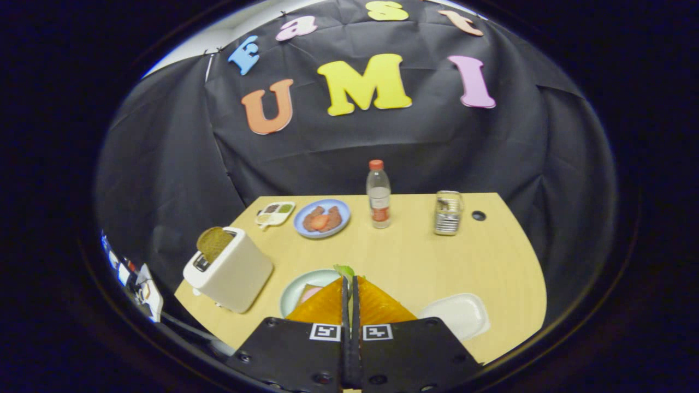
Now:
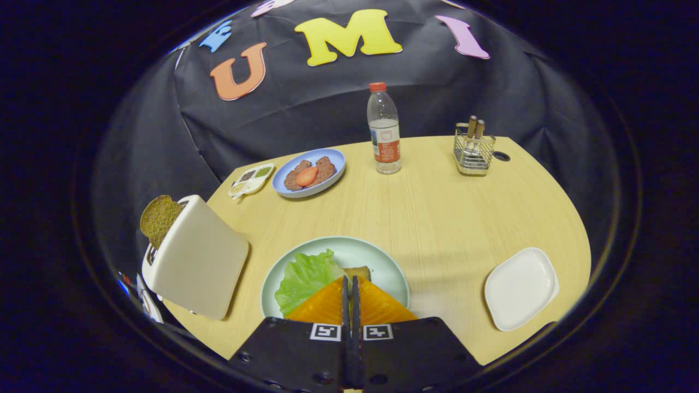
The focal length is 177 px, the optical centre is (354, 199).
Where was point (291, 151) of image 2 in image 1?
[309, 191]
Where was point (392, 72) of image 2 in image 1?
[399, 129]
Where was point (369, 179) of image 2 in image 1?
[365, 231]
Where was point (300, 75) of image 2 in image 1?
[321, 123]
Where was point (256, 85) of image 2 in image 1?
[283, 126]
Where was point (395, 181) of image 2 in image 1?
[382, 235]
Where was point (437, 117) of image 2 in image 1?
[434, 173]
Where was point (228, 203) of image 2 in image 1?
[255, 228]
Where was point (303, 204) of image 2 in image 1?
[315, 243]
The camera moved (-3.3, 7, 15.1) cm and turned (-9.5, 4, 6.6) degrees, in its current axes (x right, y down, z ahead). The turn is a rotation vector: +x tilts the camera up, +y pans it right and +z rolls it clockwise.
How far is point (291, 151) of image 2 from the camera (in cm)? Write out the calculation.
In image 1: (309, 191)
Lens distortion: too large to triangulate
Estimated depth ≈ 70.4 cm
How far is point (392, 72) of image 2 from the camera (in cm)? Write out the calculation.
In image 1: (399, 129)
Lens distortion: too large to triangulate
Estimated depth ≈ 44.4 cm
